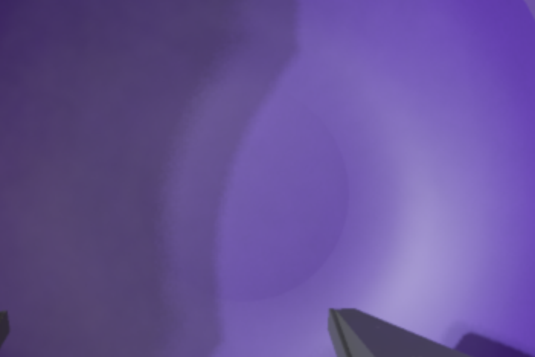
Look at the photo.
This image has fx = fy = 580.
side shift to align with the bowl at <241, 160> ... 0.018 meters to the right
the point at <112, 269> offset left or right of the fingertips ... 0.021 meters to the left
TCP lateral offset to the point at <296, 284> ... 0.033 meters to the right
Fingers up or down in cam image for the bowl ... Up
